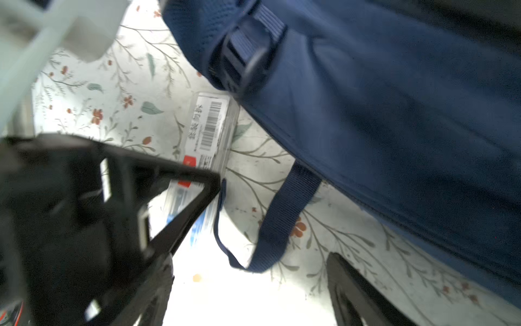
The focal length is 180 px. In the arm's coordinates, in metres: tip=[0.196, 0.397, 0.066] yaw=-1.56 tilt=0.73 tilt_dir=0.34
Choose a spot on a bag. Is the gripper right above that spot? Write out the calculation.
Bag: at (330, 90)
Spot straight below the gripper: (266, 244)
Error right in the picture: about 0.044 m
Error up in the picture: about 0.079 m
Picture right, in the arm's axes = (cos(yaw), sin(yaw)) = (cos(-1.56), sin(-1.56)) = (0.011, -1.000)
Picture up, in the arm's axes = (-sin(yaw), cos(yaw)) = (1.000, 0.011)
Move = error right * picture right + error up * picture up = 0.044 * (0.011, -1.000) + 0.079 * (1.000, 0.011) = (0.079, -0.043) m
Goal = tip + move = (0.196, 0.397) + (0.079, -0.043) = (0.275, 0.354) m
Distance to move = sqrt(0.079^2 + (-0.043)^2) = 0.090 m
Lined up (within 0.02 m)? 0.090 >= 0.02, so no
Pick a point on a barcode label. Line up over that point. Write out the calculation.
Barcode label: at (210, 127)
Spot straight below the gripper: (266, 244)
Error right in the picture: about -0.042 m
Error up in the picture: about 0.085 m
Picture right, in the arm's axes = (cos(yaw), sin(yaw)) = (cos(-1.56), sin(-1.56)) = (0.011, -1.000)
Picture up, in the arm's axes = (-sin(yaw), cos(yaw)) = (1.000, 0.011)
Move = error right * picture right + error up * picture up = -0.042 * (0.011, -1.000) + 0.085 * (1.000, 0.011) = (0.085, 0.043) m
Goal = tip + move = (0.196, 0.397) + (0.085, 0.043) = (0.281, 0.440) m
Distance to move = sqrt(0.085^2 + 0.043^2) = 0.095 m
Lined up already (within 0.02 m)? 0.095 >= 0.02, so no
